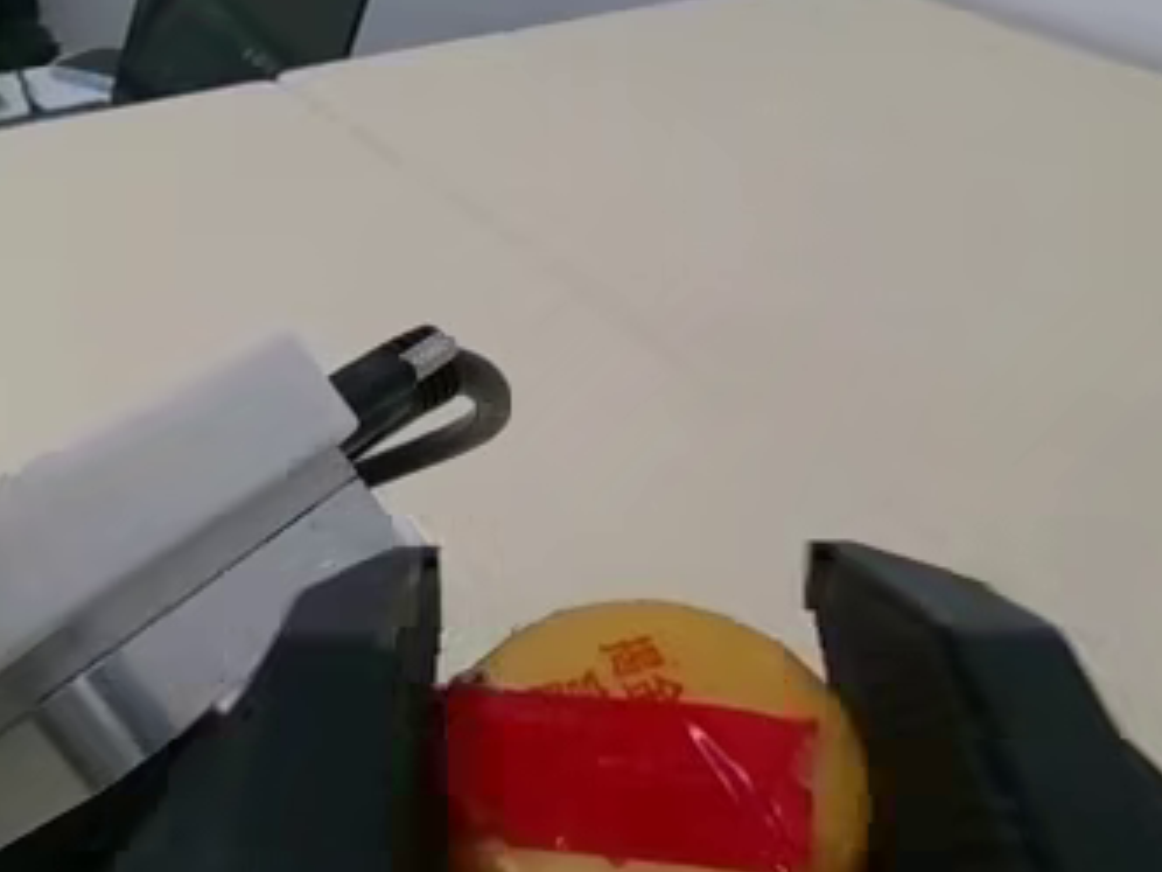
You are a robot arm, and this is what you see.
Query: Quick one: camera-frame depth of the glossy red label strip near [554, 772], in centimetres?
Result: 8.4 cm
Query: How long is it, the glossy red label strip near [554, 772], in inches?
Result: 0.9 in
